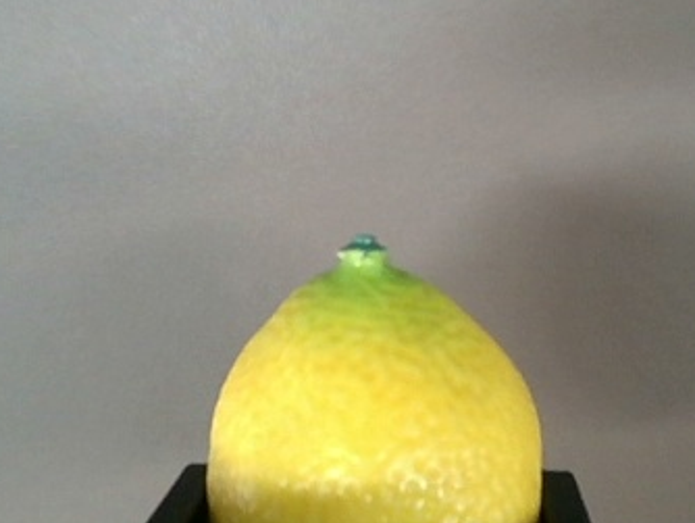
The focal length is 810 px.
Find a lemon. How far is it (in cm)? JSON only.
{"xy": [377, 442], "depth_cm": 11.9}
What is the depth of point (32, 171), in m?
0.28
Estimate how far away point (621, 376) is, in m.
0.28
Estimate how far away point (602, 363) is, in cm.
27.5
